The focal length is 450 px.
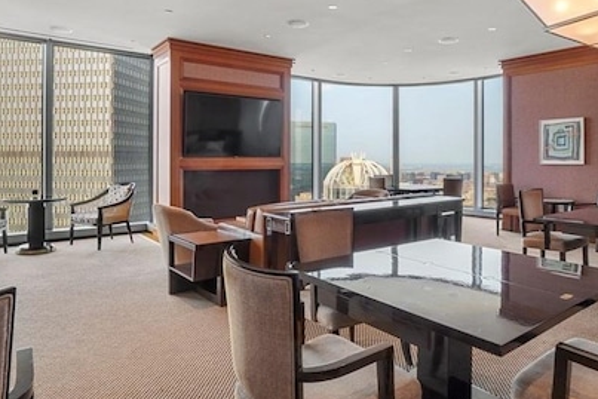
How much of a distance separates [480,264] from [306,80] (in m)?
7.54

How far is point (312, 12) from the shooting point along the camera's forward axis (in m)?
5.05

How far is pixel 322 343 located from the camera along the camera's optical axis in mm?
2034

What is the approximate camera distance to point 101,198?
729 centimetres

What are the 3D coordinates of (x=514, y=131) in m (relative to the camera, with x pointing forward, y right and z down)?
(7.39, 3.81, -1.21)

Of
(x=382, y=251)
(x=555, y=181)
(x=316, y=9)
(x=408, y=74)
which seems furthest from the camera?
(x=408, y=74)

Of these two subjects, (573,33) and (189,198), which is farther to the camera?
(189,198)

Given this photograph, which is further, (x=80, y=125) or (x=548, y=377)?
(x=80, y=125)

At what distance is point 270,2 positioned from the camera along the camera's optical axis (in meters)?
4.76

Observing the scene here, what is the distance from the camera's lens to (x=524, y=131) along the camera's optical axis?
23.7ft

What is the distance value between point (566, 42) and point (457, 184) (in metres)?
3.06

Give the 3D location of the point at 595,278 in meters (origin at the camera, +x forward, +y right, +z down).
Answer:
(1.95, 1.39, 0.37)

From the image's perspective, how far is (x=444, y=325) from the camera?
1.50 metres

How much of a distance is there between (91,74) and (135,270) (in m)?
3.56

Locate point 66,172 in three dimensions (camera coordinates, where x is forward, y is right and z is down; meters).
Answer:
(7.11, -3.35, -0.43)

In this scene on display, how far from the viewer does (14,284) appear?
4.95 meters

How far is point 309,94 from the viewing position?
935 cm

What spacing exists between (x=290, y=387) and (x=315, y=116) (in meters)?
8.30

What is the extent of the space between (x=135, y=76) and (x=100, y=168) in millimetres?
1569

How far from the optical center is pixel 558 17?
120 inches

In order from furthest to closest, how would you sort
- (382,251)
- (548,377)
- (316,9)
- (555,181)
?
(555,181), (316,9), (382,251), (548,377)

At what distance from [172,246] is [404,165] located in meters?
6.68

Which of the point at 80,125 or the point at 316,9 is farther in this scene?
the point at 80,125
